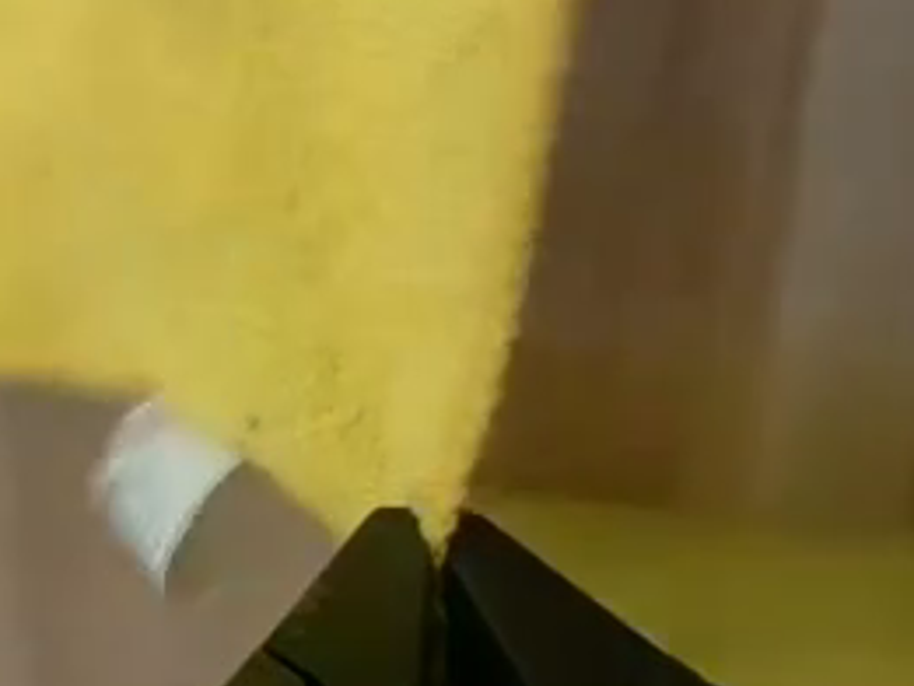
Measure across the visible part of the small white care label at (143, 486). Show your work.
Actual size ≈ 1.6 cm
Opposite edges: (103, 463), (193, 516)
Apparent size = √((193 - 103)² + (516 - 463)²) = 104 px
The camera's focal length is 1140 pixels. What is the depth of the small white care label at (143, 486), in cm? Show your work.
Distance from the camera = focal length × actual size / apparent size = 1140 × 1.6 / 104 = 17.5 cm
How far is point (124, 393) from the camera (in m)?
0.17
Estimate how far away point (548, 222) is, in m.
0.16
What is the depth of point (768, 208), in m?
0.16
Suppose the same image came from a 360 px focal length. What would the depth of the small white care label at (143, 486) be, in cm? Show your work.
Distance from the camera = focal length × actual size / apparent size = 360 × 1.6 / 104 = 5.5 cm
